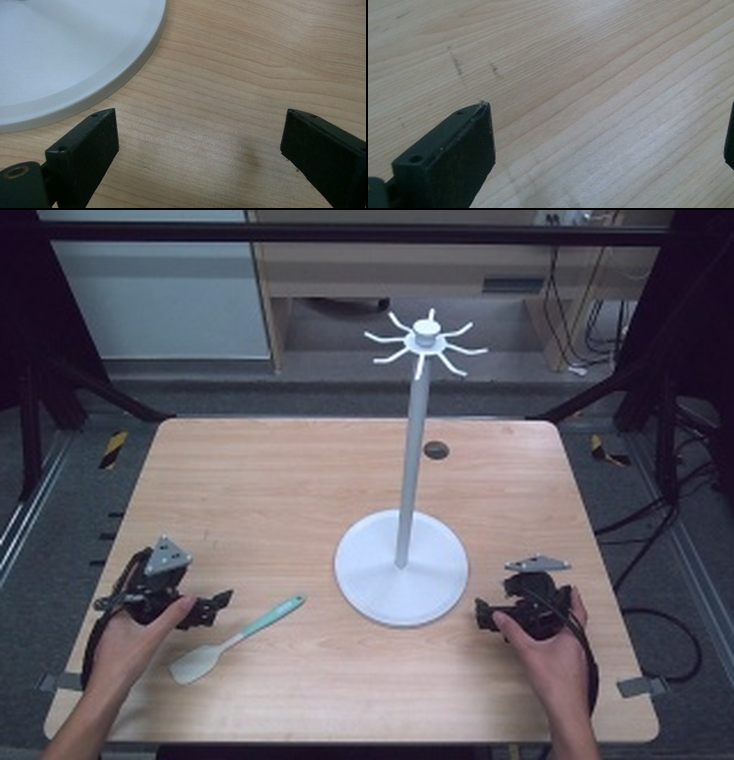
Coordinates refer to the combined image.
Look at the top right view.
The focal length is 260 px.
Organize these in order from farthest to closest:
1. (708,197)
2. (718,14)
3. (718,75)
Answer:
(718,14)
(718,75)
(708,197)

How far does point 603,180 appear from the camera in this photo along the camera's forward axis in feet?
0.446

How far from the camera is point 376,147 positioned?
16.7 centimetres

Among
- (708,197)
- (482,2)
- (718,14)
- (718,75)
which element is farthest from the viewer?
(482,2)

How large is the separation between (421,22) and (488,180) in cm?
14.3

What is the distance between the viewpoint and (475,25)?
20.7cm

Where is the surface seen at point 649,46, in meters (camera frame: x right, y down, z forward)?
(0.067, -0.039, 0.174)

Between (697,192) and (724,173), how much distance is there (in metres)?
0.019

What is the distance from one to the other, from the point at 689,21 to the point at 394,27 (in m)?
0.224

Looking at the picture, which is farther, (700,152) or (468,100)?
(468,100)

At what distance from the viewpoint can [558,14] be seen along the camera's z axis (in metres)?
0.200

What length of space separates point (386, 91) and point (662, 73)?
0.594ft

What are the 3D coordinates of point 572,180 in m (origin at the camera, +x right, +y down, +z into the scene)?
(0.012, 0.040, 0.139)

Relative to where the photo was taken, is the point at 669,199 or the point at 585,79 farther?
the point at 585,79

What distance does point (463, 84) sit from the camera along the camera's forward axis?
18.0 centimetres

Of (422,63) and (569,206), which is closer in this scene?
(569,206)

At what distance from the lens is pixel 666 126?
0.144 meters

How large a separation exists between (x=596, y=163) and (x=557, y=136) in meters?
0.027

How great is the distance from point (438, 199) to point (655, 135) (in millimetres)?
115

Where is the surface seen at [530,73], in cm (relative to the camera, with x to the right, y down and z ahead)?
(-1.3, -2.0, 17.7)

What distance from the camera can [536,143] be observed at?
152 mm

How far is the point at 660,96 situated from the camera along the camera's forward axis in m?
0.154

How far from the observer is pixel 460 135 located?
0.075m
